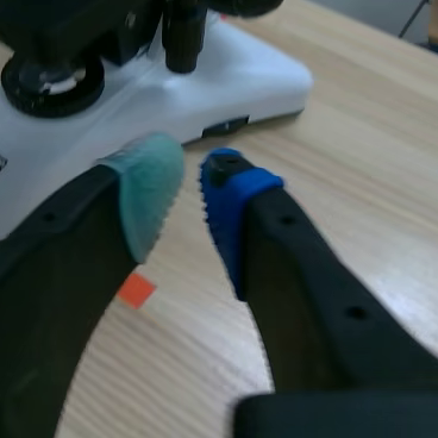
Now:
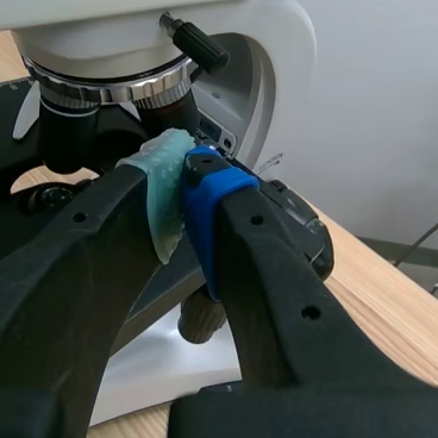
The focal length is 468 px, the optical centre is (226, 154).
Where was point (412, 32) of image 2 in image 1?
out of view
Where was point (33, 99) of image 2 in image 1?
out of view
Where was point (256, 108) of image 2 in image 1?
out of view
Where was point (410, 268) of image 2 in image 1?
hidden
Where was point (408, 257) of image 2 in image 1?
hidden
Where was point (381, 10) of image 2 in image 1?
out of view
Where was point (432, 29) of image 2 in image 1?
out of view
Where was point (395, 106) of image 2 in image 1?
out of view
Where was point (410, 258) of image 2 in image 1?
hidden
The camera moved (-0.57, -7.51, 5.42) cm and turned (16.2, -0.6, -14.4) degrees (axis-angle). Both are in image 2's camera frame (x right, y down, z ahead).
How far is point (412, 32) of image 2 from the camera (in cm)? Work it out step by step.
Same point in image 1: out of view, so can't triangulate
Depth by eye ~ 109.0 cm
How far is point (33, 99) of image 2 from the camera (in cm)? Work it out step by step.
Same point in image 1: out of view, so can't triangulate
Depth by eye ~ 21.8 cm
